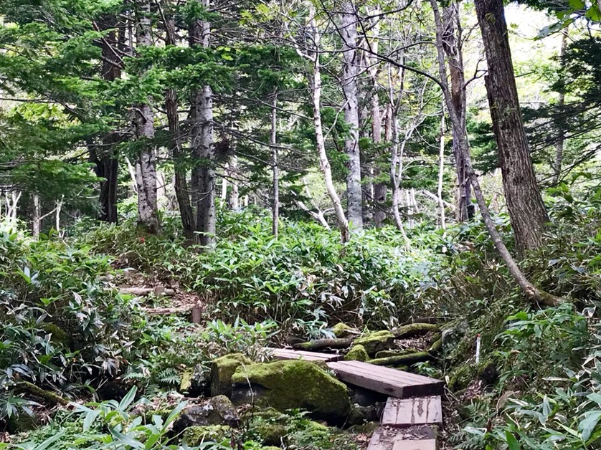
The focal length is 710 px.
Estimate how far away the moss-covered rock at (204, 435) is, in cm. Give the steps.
Opposite edges: (181, 439), (233, 430)
Actual span ~ 40.2 cm
Span in the image = sqrt((233 - 181)**2 + (439 - 430)**2) = 53 px
Distance = focal length * actual span / span in the image = 710 * 40.2 / 53 = 538.5 cm
